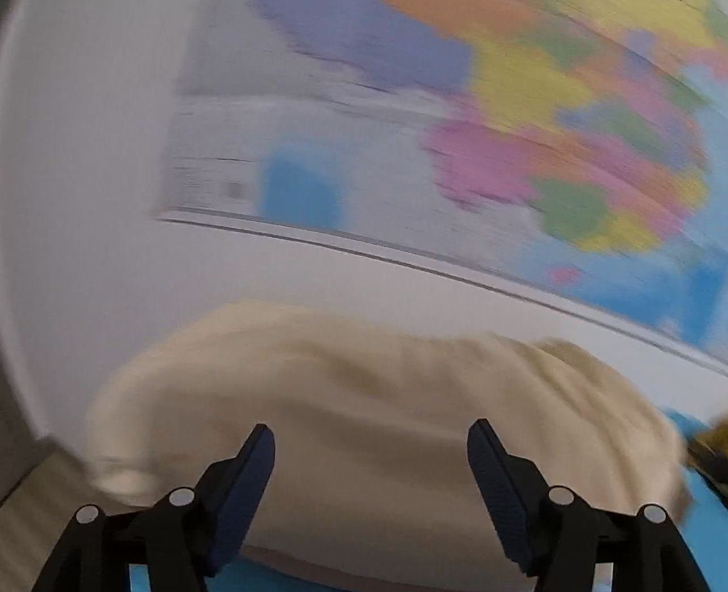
Depth to pixel x=476, y=415, please. (Unit: metres)
approx. 0.230 metres
Give a pixel on a pale cream garment, and its distance along the optical axis in metres.
x=380, y=424, 0.224 metres
I'm trying to tell which is farther from the camera, pixel x=609, y=461 or pixel x=493, y=201.
pixel x=493, y=201
